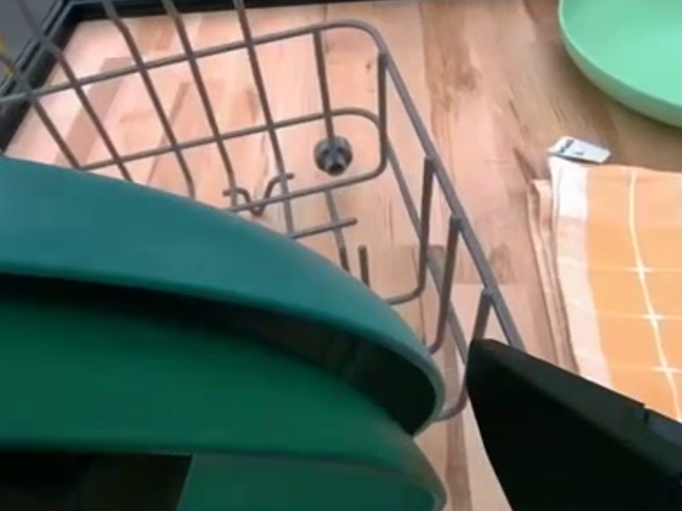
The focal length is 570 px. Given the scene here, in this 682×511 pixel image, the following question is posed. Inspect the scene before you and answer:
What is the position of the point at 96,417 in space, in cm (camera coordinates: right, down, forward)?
(-2.6, 1.7, 5.8)

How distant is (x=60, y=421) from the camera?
5.6cm

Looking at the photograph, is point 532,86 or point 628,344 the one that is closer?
point 628,344

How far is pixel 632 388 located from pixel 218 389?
28.9 cm

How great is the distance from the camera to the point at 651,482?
2.54 inches

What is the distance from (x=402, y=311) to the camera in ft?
1.134

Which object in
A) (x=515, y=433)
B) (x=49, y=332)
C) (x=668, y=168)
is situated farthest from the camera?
(x=668, y=168)

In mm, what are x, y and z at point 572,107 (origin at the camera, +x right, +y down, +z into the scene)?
(180, -116, 460)

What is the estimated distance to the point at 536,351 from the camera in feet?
1.070

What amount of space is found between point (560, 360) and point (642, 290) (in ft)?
0.220

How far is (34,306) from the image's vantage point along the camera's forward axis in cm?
6.3

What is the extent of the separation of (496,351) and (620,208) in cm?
31.4

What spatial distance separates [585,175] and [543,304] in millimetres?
100

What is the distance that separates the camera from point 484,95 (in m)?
0.478

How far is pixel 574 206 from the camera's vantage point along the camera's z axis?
0.374 m

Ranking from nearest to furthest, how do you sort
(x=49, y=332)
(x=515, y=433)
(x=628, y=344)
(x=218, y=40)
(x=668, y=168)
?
(x=49, y=332) → (x=515, y=433) → (x=628, y=344) → (x=668, y=168) → (x=218, y=40)

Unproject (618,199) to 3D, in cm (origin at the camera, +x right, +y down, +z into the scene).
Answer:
(17.6, -3.5, 37.6)

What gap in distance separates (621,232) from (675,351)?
3.22 inches

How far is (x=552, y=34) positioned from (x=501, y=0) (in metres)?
0.071

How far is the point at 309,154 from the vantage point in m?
0.440

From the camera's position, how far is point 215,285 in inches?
2.64

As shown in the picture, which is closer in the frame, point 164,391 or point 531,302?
point 164,391

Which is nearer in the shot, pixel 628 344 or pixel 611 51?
pixel 628 344
